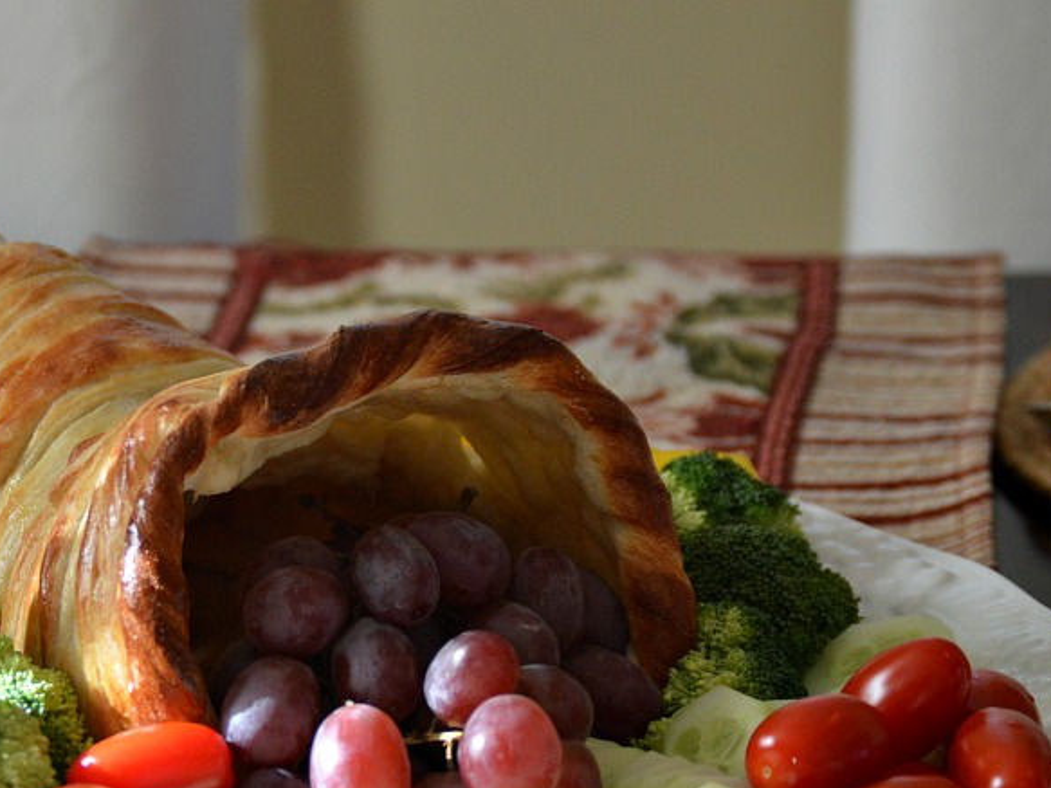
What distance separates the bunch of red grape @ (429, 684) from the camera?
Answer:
68.7 centimeters
